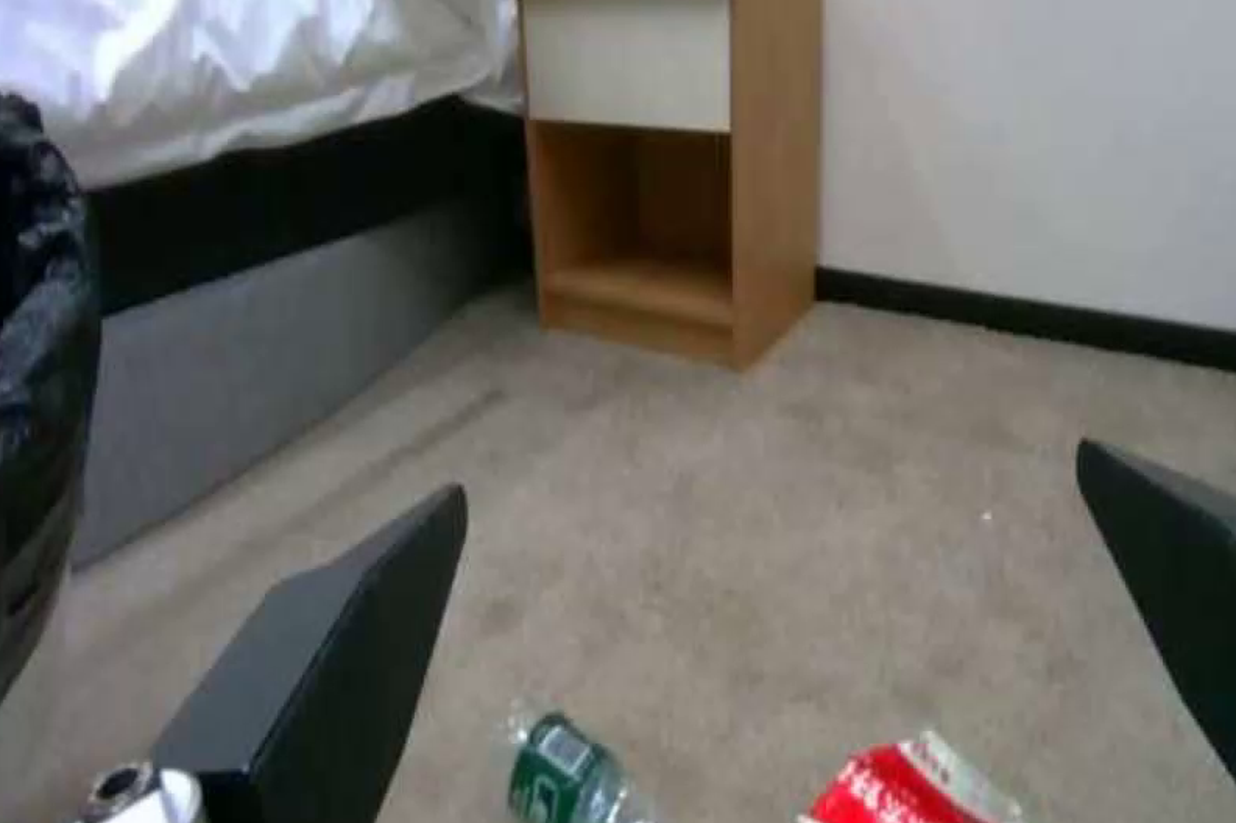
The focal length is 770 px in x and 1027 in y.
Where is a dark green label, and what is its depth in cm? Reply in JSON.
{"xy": [555, 762], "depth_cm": 50.9}
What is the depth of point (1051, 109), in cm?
116.8
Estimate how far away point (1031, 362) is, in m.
1.19
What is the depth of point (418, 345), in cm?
129.1
